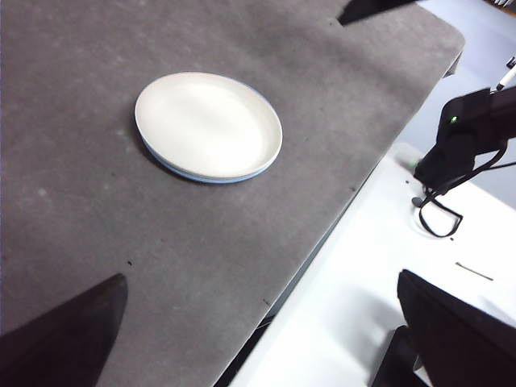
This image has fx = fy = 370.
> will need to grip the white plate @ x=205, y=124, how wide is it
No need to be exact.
Around 0.20 m.
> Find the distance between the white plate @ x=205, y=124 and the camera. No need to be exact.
Around 0.53 m.
